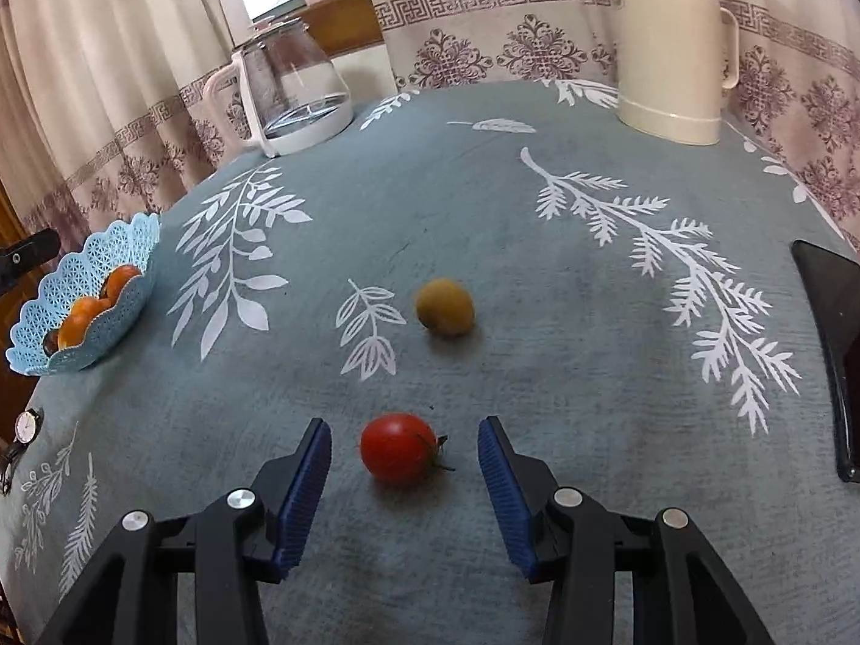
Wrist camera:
How about the red tomato, does it exceed 0.5 inches across? True or false?
Answer:
true
Depth reading at the red tomato (inches)?
Answer:
roughly 4.9 inches
In this picture, how far from the camera is the light blue lattice basket (inches)?
Answer:
roughly 13.0 inches
